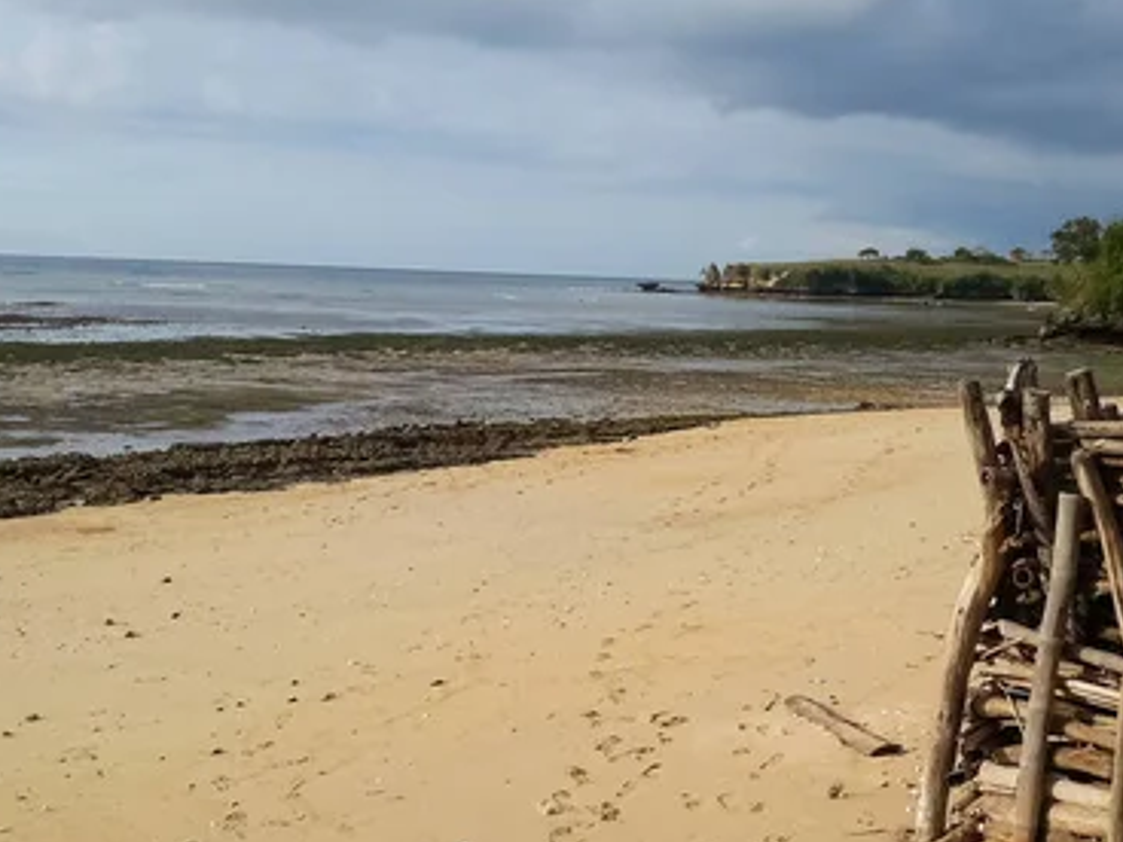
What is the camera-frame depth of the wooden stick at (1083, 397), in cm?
613.7
